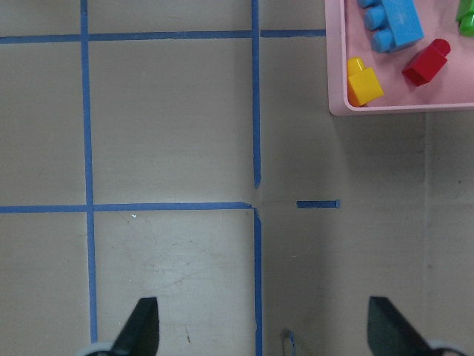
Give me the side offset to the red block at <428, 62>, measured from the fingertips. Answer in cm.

Looks like 23.1 cm to the right.

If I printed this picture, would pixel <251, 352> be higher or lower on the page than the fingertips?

In the picture, pixel <251, 352> appears lower than the fingertips.

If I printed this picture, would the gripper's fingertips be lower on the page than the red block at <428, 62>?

Yes.

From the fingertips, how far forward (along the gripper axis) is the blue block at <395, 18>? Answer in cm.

31.0 cm or so.

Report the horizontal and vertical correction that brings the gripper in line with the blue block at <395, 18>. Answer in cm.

Shift 18.7 cm to the right and 23.2 cm up.

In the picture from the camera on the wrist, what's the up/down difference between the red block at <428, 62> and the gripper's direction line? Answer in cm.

Around 17.5 cm up, I think.

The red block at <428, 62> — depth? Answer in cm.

Somewhere near 44.5 cm.

